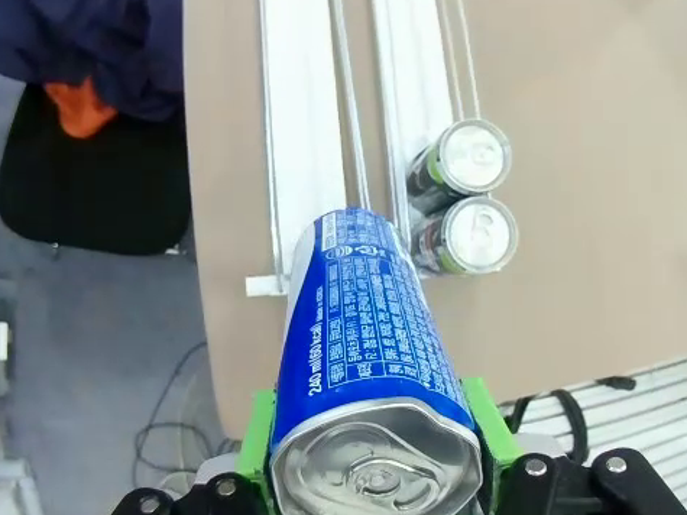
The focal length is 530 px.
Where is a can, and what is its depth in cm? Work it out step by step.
Location: (467, 239)
Endpoints: (464, 200), (464, 274)
Apparent size = 274 − 200 = 74 px
Actual size ≈ 5.2 cm
Depth = focal length × actual size / apparent size = 530 × 5.2 / 74 = 37.2 cm
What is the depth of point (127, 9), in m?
0.791
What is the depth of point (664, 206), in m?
0.536
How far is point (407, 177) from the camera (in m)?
0.501
